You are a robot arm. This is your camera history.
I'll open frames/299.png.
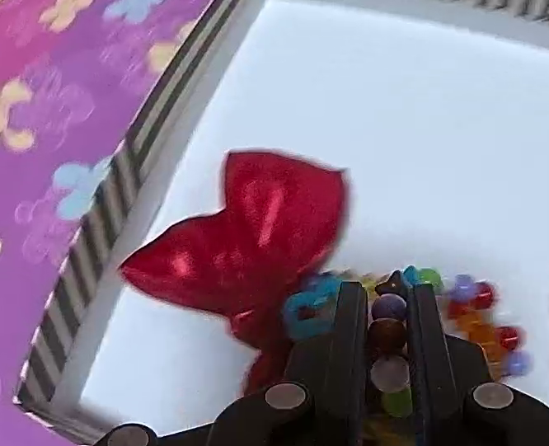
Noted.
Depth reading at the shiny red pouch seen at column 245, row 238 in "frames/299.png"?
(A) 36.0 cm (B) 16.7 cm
B
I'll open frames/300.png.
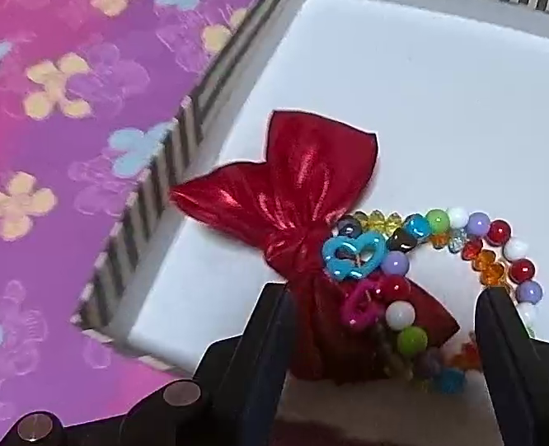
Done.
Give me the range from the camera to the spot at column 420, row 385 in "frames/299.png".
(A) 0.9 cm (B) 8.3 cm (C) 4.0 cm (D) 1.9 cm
B
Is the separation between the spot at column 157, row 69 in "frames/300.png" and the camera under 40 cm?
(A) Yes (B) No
A
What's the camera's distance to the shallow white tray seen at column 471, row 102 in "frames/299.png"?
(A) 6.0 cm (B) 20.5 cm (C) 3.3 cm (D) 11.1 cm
B
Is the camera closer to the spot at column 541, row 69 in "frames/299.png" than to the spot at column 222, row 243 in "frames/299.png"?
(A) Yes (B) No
B
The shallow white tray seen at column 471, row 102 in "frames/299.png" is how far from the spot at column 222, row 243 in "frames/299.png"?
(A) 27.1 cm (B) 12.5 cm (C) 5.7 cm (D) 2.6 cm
B
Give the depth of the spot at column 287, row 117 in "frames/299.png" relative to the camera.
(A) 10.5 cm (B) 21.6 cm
B
